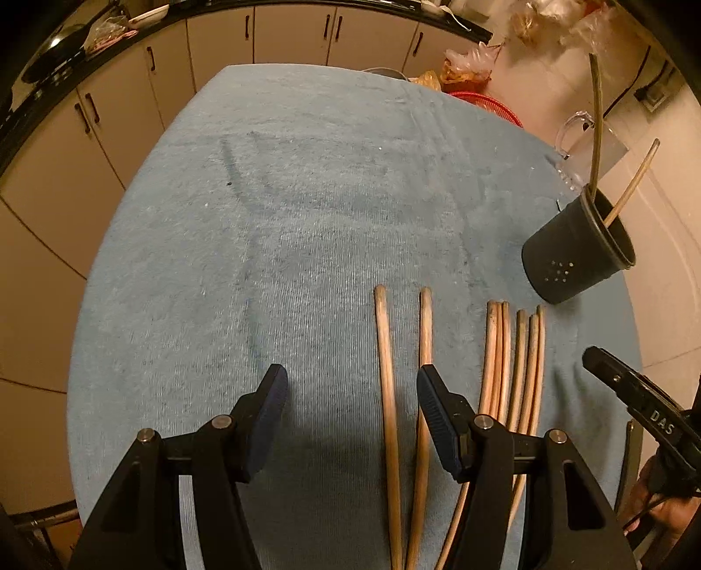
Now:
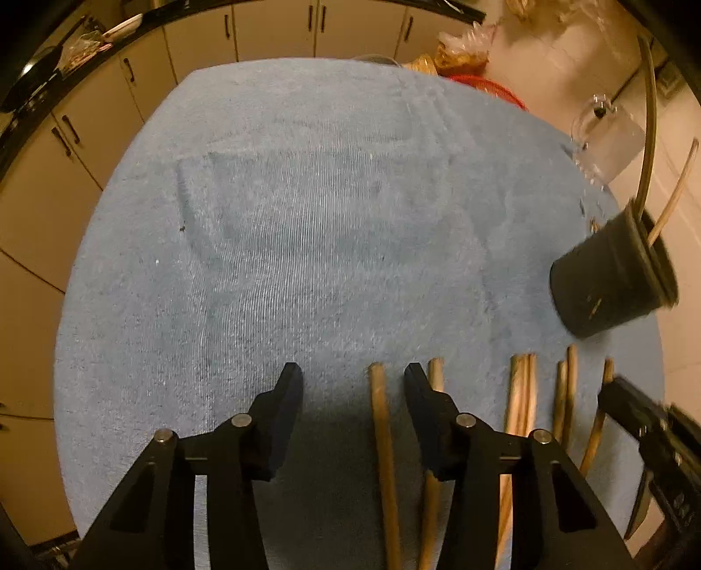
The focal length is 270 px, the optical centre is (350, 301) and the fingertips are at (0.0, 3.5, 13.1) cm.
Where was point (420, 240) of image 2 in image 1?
[414, 208]
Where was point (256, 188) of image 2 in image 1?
[291, 161]
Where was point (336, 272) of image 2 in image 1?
[352, 221]
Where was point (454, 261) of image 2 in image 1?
[440, 226]
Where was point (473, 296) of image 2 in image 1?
[455, 251]
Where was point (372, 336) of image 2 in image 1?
[377, 267]
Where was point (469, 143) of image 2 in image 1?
[459, 147]
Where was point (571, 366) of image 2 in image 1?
[540, 321]
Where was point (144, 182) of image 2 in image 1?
[192, 148]
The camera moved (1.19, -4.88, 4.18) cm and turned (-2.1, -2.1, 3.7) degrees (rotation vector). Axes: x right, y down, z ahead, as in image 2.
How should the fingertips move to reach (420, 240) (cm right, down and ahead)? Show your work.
Same point in image 1: (414, 208)
Lens distortion: too large to triangulate
Depth by eye ≈ 16.2 cm
Right of the camera ≈ 4.4 cm
Down from the camera ≈ -3.8 cm
From the fingertips = (right, down, depth) - fingertips = (4.4, -3.8, 16.2) - (0.0, 3.5, 13.1) = (4.4, -7.3, 3.1) cm
Between the fingers? no
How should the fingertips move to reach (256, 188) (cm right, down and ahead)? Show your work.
Same point in image 1: (291, 161)
Lens distortion: large, but it mostly cancels out here
With the camera's turn undone = (291, 161) rotated by (2.1, 2.1, -3.7) degrees = (291, 153)
Disparity in x = 291 - 256 = 35 px
Pixels from centre = 291 - 350 = -59 px
Depth = (focal length × move right - pixels from centre × move ahead) / disparity = (270 × 1.19 - (-59) × 4.18) / 35 = (321.3 - (-246.62)) / 35 = 567.92 / 35 = 16.2 cm
Right of the camera ≈ -6.4 cm
Down from the camera ≈ -7.6 cm
From the fingertips = (right, down, depth) - fingertips = (-6.4, -7.6, 16.2) - (0.0, 3.5, 13.1) = (-6.4, -11.1, 3.1) cm
Between the fingers? no
